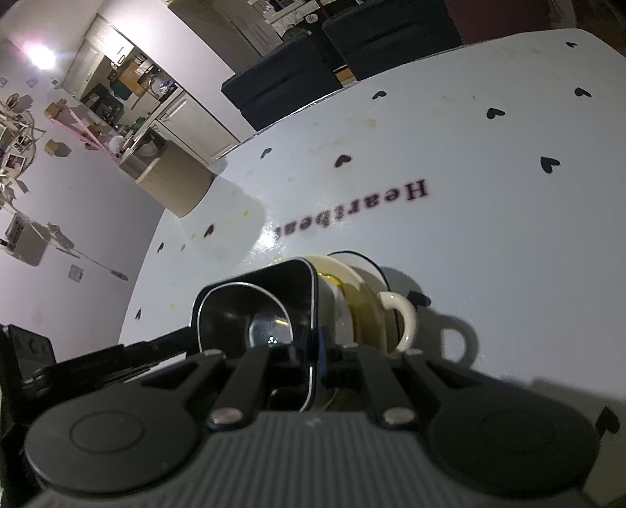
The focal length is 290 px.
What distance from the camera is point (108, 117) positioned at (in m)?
2.387

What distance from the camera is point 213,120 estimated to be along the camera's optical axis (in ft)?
7.017

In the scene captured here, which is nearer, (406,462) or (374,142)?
(406,462)

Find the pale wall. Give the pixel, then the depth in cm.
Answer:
(78, 234), 83.7 cm

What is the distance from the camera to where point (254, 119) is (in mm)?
979

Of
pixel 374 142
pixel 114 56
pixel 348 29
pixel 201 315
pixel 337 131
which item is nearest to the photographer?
pixel 201 315

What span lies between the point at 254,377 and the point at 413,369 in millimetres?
45

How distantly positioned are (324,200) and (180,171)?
0.393 meters

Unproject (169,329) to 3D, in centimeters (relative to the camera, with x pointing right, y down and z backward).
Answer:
(-25.6, 11.0, -46.0)

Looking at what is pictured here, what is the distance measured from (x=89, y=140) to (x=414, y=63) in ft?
4.033

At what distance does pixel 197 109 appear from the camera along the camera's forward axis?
6.687ft

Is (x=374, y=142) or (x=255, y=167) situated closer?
(x=374, y=142)

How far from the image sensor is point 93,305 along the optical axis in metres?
0.849

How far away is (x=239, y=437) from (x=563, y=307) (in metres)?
0.245

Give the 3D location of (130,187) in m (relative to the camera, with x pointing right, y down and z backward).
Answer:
(-0.811, -0.352, -1.062)

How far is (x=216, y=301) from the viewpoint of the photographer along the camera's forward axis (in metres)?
0.208

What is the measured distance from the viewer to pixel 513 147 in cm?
25.5

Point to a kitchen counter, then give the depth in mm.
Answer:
(160, 109), 2014 mm

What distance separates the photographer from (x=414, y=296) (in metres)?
0.254

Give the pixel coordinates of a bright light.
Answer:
[39,56]
